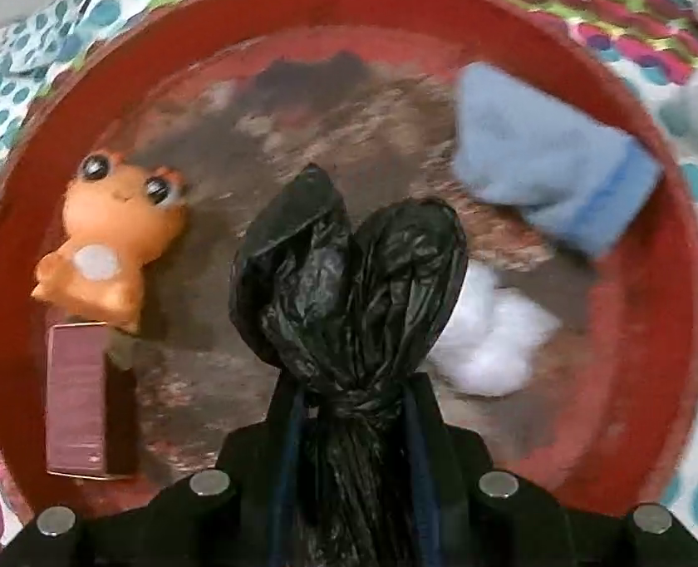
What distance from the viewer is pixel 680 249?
17.8 centimetres

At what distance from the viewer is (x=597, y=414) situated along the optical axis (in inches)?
7.42

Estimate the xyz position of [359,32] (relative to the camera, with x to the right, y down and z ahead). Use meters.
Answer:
(0.006, -0.141, 0.263)

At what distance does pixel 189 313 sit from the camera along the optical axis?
0.703 ft

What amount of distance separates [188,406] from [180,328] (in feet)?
0.111

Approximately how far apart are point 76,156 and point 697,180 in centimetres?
33.5

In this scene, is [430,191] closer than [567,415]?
No

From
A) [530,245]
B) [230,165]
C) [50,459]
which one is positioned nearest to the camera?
[50,459]

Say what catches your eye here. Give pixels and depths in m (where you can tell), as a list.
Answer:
- dark red box (76, 399): 0.174 m
- blue sock (552, 175): 0.191 m
- black plastic bag (353, 274)
- orange toy (112, 241): 0.188 m
- round red tray (472, 15): 0.235 m
- white fluffy wad (494, 341): 0.174 m

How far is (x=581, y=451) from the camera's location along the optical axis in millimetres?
184

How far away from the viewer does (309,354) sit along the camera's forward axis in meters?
0.104

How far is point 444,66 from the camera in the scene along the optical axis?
253mm

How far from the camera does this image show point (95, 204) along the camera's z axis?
0.610ft

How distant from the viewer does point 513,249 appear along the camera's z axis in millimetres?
216

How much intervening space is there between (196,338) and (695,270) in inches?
8.17

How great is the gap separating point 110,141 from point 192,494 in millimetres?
232

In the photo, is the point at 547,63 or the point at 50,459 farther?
the point at 547,63

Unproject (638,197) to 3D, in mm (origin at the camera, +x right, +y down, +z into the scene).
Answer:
(116, -33, 178)
